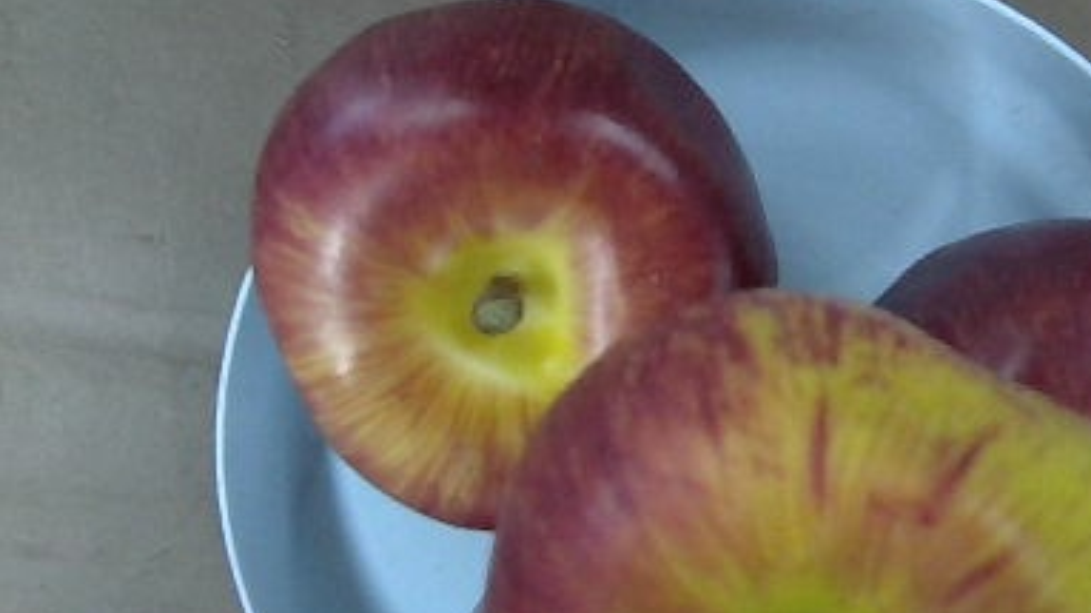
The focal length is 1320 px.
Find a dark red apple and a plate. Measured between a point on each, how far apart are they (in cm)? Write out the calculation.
Dark red apple: pixel (497, 183), depth ≈ 17.5 cm
Plate: pixel (901, 109), depth ≈ 23.6 cm
Gap in the image plane ≈ 6.5 cm
Depth gap = 23.6 − 17.5 = 6.1 cm
Straight-line distance = √(gap in the image plane² + depth gap²) = √(6.5² + 6.1²) = 8.9 cm
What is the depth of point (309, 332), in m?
0.18
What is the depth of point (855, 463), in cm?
11.1
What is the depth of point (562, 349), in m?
0.18
